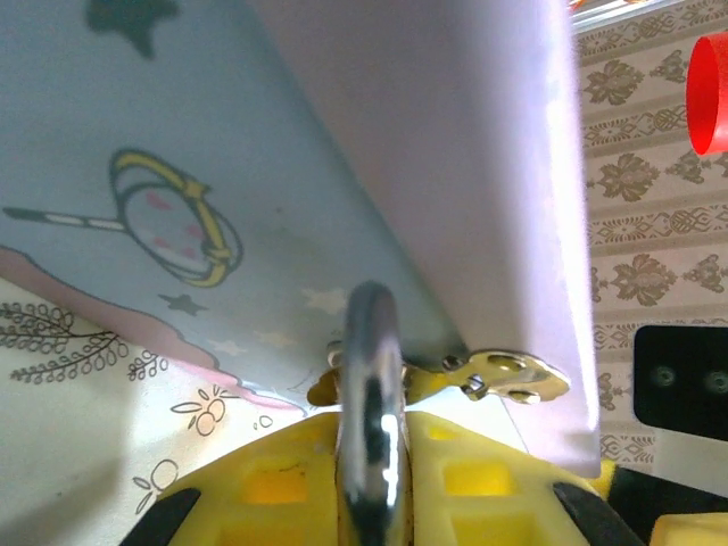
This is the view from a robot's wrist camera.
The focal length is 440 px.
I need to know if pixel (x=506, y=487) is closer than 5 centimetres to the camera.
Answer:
No.
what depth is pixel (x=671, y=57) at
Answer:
59.2 centimetres.
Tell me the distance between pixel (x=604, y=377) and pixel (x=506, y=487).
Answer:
58.9 centimetres.
